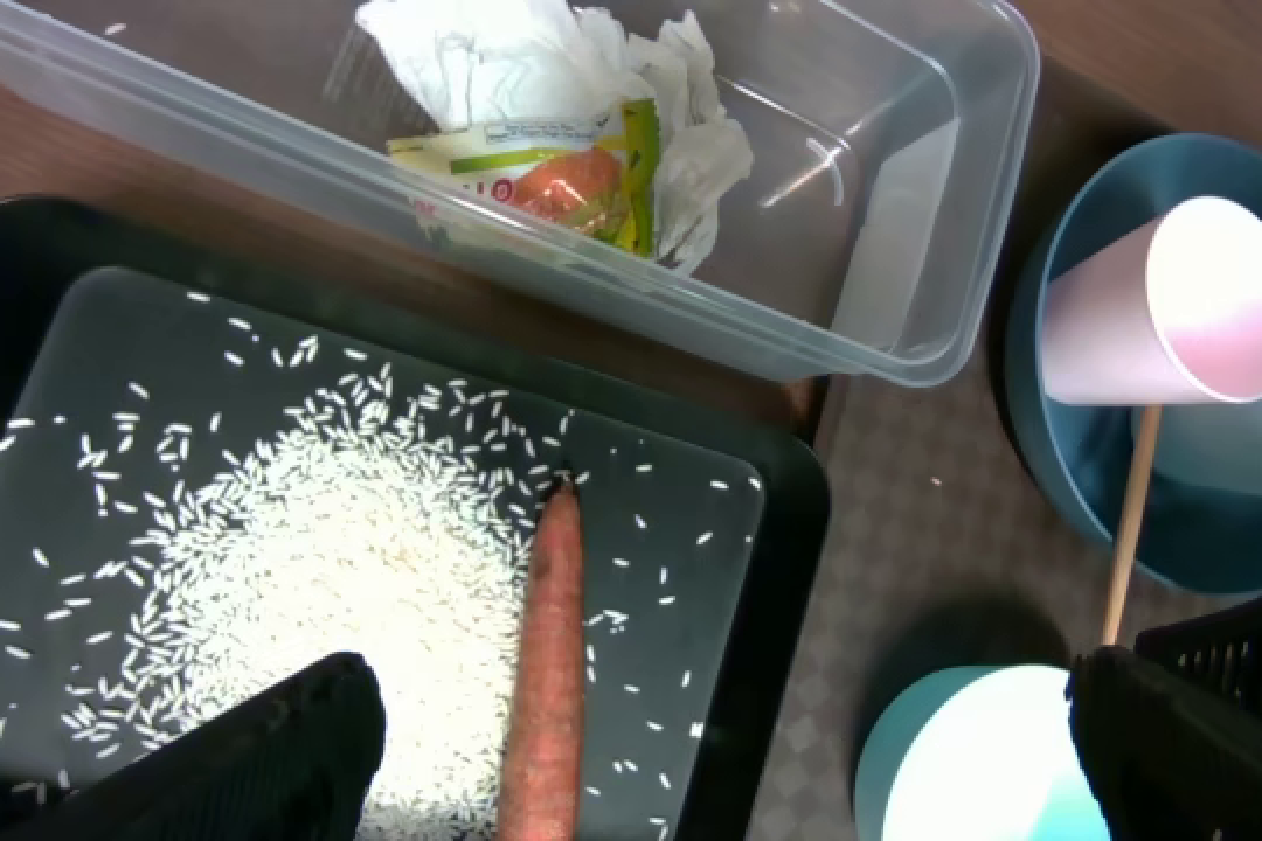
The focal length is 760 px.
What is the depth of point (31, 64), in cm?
19.5
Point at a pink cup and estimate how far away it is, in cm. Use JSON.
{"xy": [1122, 358], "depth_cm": 28.3}
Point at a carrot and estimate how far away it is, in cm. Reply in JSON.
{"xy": [541, 767], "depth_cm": 25.0}
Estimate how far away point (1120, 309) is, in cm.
28.1
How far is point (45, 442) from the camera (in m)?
0.234
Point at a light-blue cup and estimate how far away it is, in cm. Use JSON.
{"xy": [1258, 456], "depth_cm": 29.7}
